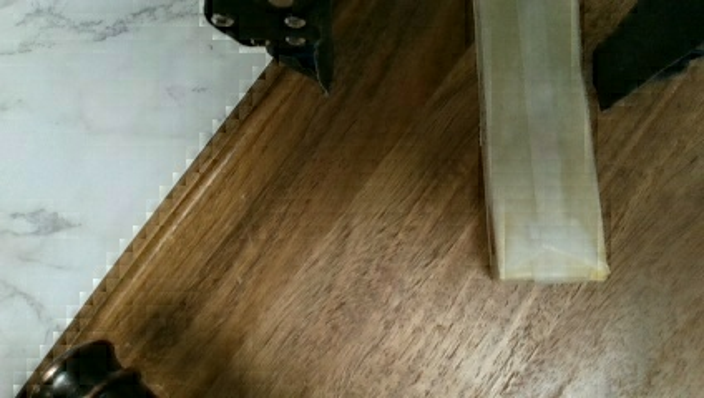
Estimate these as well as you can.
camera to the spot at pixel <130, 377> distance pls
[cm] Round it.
14 cm.
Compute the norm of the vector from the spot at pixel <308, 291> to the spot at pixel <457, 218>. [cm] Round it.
6 cm.
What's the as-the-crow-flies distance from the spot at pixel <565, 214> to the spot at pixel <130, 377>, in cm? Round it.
14 cm.
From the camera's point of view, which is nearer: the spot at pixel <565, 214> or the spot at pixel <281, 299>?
The spot at pixel <565, 214>.
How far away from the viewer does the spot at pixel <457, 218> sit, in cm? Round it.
19 cm.
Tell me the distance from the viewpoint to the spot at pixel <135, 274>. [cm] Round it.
22 cm.
